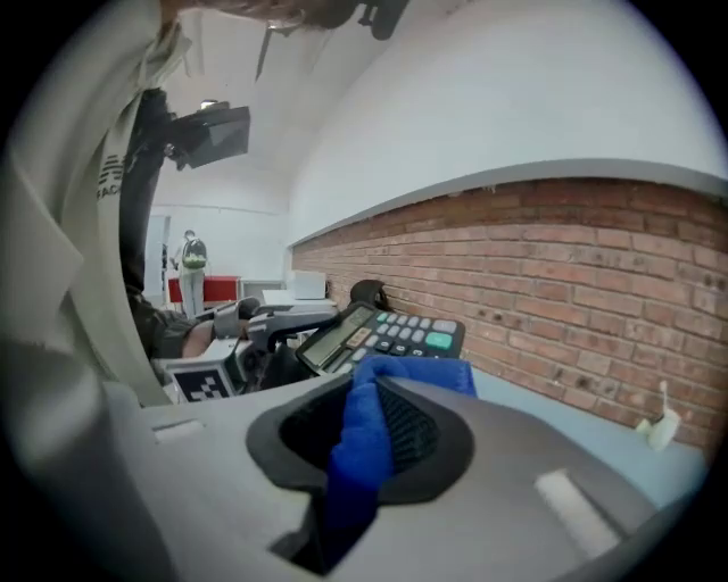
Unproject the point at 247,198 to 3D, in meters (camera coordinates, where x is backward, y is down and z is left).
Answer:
(-2.975, -1.947, 2.495)

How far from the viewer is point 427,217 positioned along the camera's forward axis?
29.99 inches

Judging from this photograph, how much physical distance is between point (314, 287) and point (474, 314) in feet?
4.611

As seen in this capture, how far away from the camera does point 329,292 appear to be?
1740 mm

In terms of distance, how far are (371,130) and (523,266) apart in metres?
1.153

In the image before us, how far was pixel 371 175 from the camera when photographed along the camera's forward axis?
2.915 feet

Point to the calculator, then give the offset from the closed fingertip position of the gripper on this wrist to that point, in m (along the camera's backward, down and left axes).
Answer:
[385,332], offset (-0.077, -0.006, -0.029)

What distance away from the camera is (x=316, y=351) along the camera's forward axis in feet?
0.584

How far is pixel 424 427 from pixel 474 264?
0.670 metres

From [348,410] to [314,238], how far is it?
91.30 inches

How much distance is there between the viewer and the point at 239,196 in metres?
2.887

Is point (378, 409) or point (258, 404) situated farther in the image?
point (378, 409)

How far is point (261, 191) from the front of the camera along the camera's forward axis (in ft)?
10.112

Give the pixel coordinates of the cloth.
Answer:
[361,443]

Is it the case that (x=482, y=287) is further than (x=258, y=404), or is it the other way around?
(x=482, y=287)

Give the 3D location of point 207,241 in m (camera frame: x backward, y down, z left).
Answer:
(-2.712, -0.990, 3.213)

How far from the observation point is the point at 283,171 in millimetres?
3155

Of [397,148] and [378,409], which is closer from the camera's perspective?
[378,409]

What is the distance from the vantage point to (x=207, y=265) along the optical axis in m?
2.786
